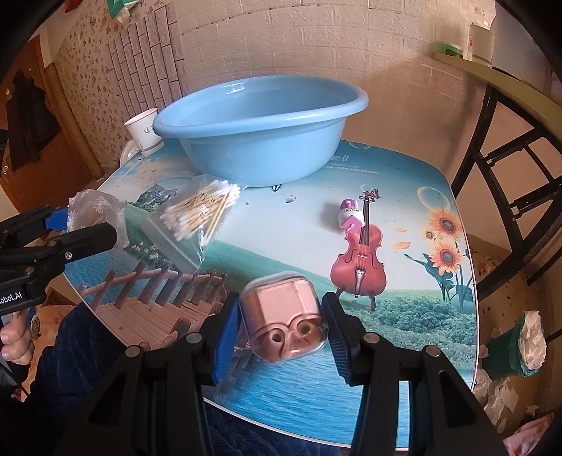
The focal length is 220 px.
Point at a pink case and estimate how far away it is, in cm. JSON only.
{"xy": [285, 325], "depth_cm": 9.4}
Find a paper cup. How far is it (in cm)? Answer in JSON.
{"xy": [139, 127], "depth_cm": 29.4}
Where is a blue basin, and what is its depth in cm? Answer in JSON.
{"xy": [270, 122], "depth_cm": 13.2}
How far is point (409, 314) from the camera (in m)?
0.14
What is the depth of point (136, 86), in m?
0.71
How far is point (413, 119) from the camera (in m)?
0.51
